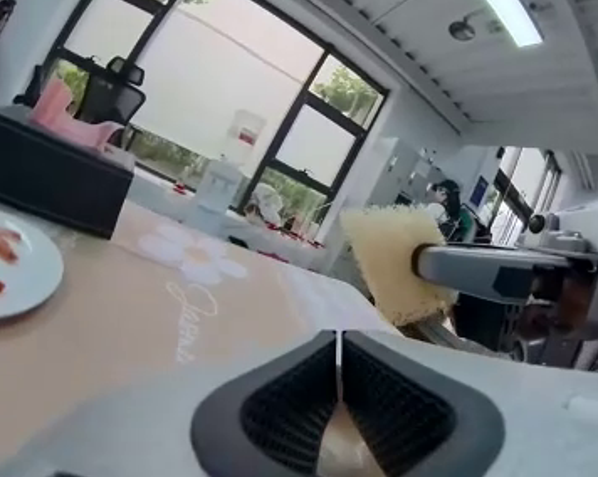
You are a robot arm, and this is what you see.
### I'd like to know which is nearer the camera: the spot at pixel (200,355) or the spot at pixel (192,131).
The spot at pixel (200,355)

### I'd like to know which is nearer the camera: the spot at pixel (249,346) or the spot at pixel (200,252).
The spot at pixel (249,346)

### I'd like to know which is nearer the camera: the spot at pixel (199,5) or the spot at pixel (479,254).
The spot at pixel (479,254)

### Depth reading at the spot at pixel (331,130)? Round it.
287 cm

